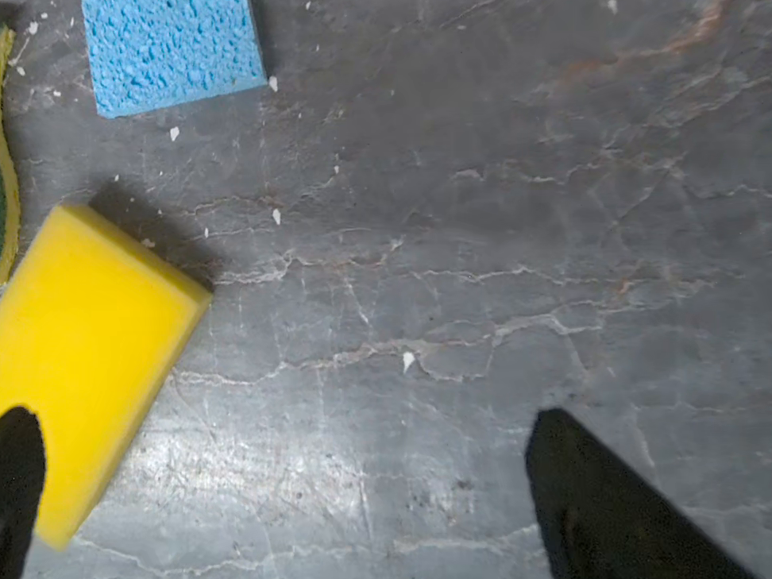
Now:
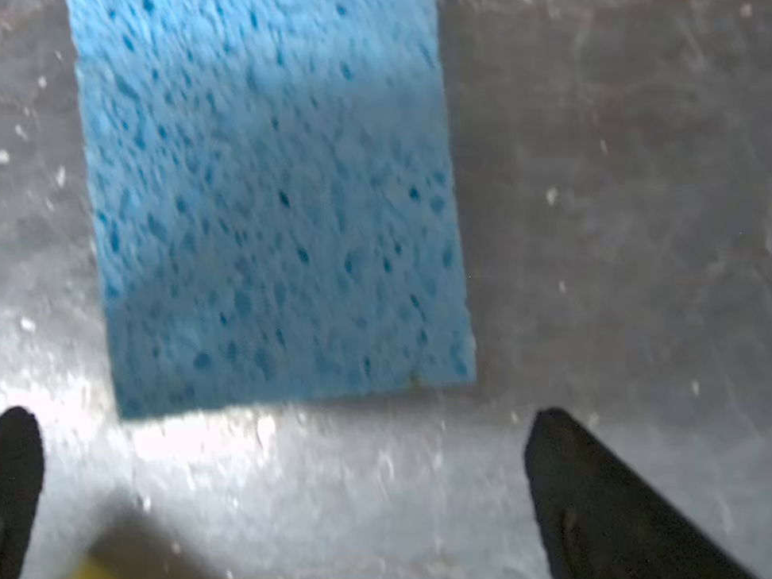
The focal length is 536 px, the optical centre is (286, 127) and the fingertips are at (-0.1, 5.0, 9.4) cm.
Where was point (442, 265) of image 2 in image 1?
[242, 26]
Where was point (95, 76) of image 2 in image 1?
out of view
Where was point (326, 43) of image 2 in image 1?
out of view
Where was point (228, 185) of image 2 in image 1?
[143, 1]
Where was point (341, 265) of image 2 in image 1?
[196, 31]
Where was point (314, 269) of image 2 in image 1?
[183, 34]
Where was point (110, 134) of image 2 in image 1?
out of view
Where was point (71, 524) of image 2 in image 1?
[78, 191]
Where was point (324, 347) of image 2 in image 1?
[190, 69]
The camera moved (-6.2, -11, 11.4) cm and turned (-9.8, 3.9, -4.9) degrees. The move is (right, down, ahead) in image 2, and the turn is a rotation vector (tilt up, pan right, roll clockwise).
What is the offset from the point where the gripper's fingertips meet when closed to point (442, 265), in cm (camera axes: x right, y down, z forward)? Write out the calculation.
In image 1: (242, 26)
Lens distortion: small
Without the rotation = (242, 26) rotated by (9.8, -3.9, 4.9) degrees = (215, -80)
Shift in y = -80 - 265 = -345 px
Pixels from centre = -80 - 127 = -207 px
Depth = (focal length × move down - pixels from centre × move ahead) / shift = (536 × (-11) - (-207) × 11.4) / (-345) = (-5896 - (-2359.8)) / (-345) = -3536.2 / (-345) = 10.2 cm
Right of the camera ≈ 3.0 cm
Down from the camera ≈ 2.5 cm
From the fingertips = (right, down, depth) - fingertips = (3.0, 2.5, 10.2) - (-0.1, 5.0, 9.4) = (3.1, -2.5, 0.8) cm
Would closing now pinch that exact spot? no
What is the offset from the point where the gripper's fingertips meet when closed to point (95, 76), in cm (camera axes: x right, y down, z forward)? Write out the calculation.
In image 1: out of view, so can't triangulate
Depth by eye ≈ 10.8 cm
Right of the camera = (x - centre x) × depth / focal length = (95 - 286) × 10.8 / 536 = -3.8 cm
Down from the camera = (y - centre y) × depth / focal length = (76 - 127) × 10.8 / 536 = -1.0 cm
From the fingertips = (right, down, depth) - fingertips = (-3.8, -1.0, 10.8) - (-0.1, 5.0, 9.4) = (-3.7, -6.0, 1.4) cm
Would closing now pinch that exact spot? no
